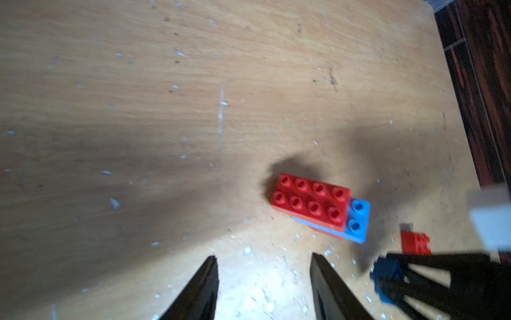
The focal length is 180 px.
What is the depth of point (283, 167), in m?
0.19
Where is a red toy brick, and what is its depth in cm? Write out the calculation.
Location: (314, 201)
Edges: (273, 193), (347, 211)
Size in the image = √((347 - 273)² + (211 - 193)²) = 76 px
Actual size ≈ 6.3 cm
Distance from the camera = focal length × actual size / size in the image = 180 × 6.3 / 76 = 14.9 cm
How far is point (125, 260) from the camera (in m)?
0.12
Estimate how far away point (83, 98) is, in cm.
12.6
